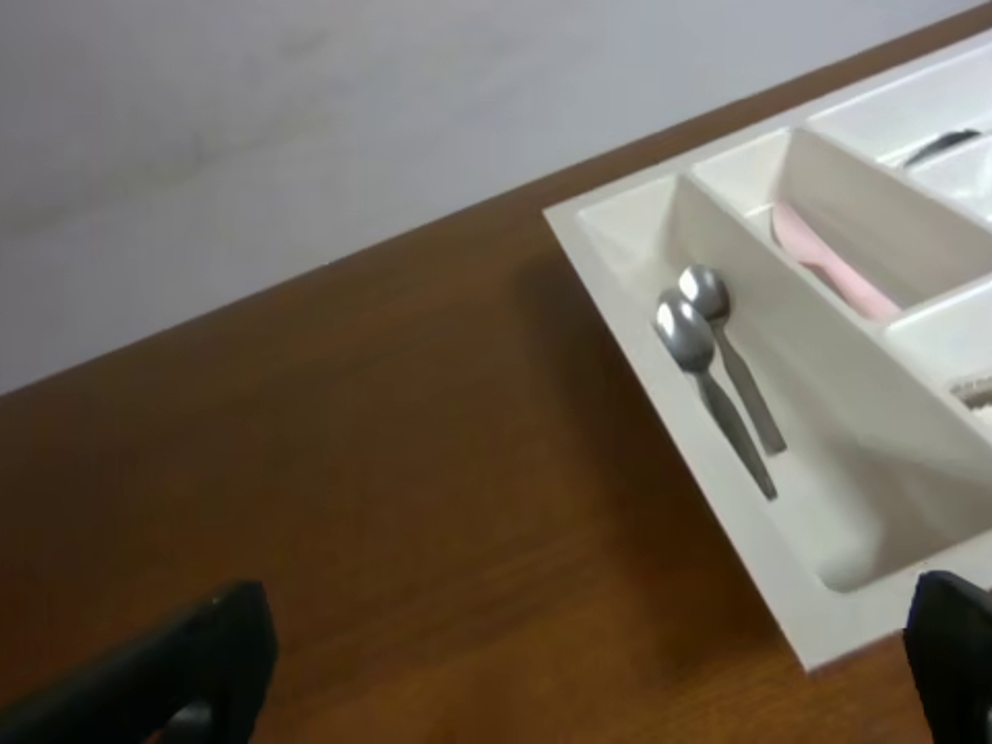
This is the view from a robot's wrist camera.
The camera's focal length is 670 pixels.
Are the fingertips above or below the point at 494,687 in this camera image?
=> In the camera image, the fingertips are above the point at 494,687.
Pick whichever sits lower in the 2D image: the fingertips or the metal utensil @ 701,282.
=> In the 2D image, the fingertips appear lower than the metal utensil @ 701,282.
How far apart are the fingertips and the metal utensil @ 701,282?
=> My estimate: 315 millimeters.
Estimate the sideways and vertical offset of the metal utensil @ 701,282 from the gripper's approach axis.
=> The gripper should go 61 millimeters right and 52 millimeters down.
